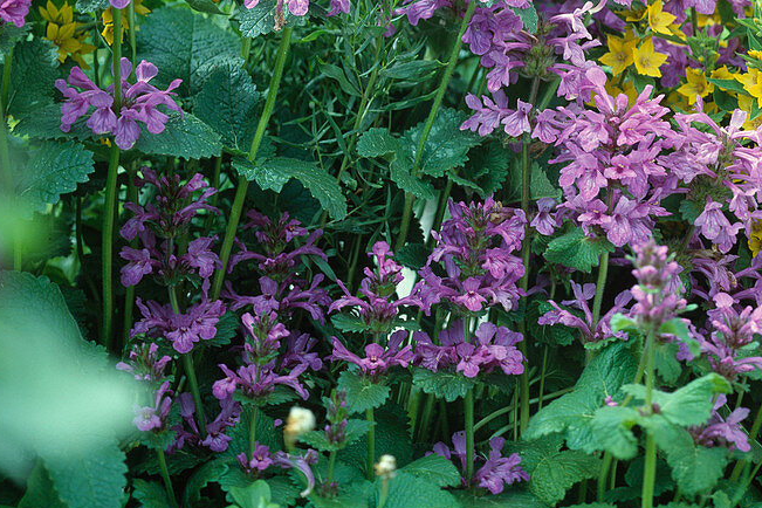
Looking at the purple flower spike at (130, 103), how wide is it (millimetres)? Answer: 51 millimetres wide.
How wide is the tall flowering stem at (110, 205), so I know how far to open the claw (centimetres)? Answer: I'd estimate 0.5 centimetres.
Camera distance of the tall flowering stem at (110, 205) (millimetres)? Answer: Estimated at 786 millimetres.
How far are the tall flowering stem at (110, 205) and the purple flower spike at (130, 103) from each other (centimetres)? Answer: Estimated: 5.3 centimetres.
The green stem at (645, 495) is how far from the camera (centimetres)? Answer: It's roughly 72.3 centimetres from the lens.
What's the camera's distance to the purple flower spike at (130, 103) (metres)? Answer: Roughly 0.763 metres.
